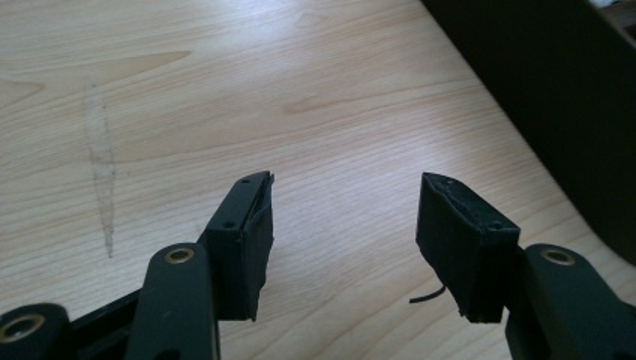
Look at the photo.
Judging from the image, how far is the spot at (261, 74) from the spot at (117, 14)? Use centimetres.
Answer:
Around 9.4cm.
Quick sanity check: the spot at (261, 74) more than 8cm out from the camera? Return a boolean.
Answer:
true
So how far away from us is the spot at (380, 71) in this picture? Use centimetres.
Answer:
It's about 18.9cm away.
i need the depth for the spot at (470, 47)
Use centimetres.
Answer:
Its depth is about 19.2cm.
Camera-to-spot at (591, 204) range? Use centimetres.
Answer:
Roughly 15.5cm.
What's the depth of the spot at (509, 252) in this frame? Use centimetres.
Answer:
I'd say 6.9cm.
